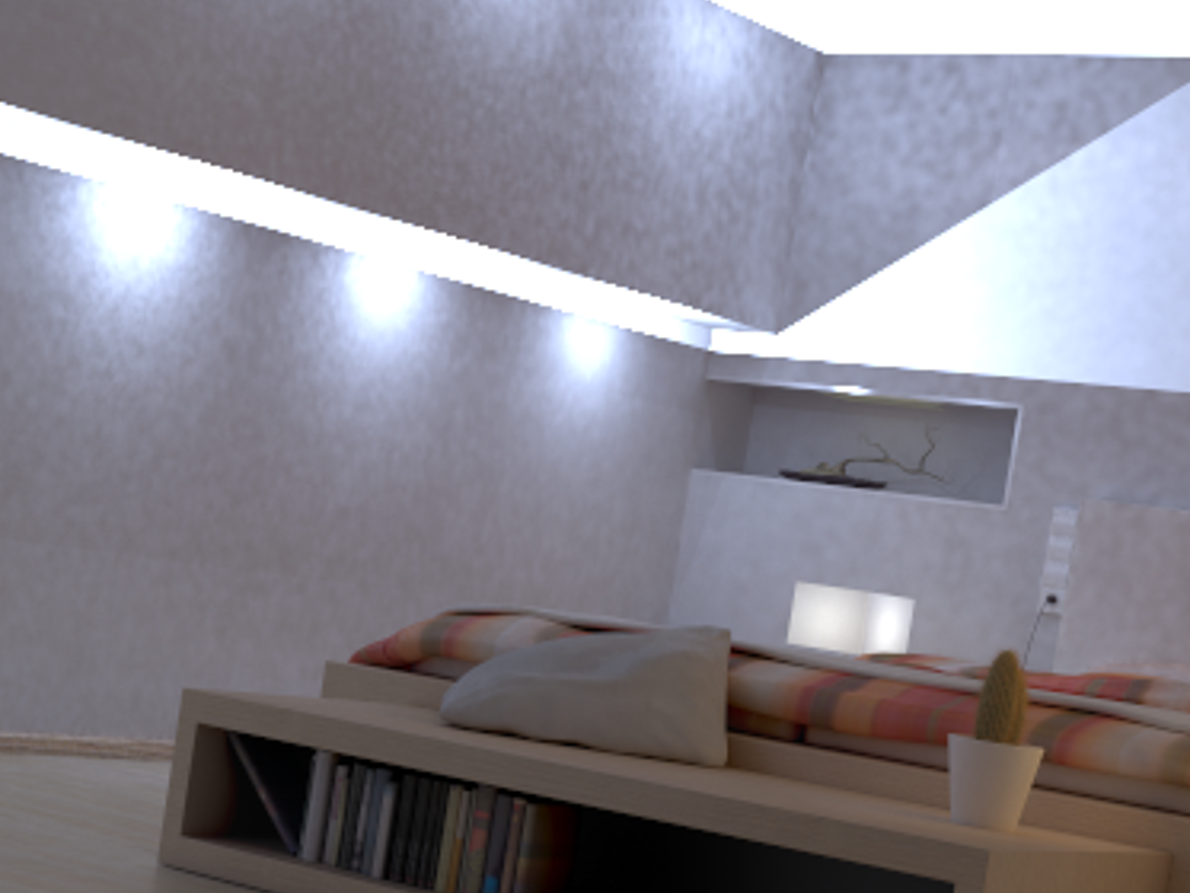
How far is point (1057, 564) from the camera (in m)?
7.70
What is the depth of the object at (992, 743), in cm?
432.4
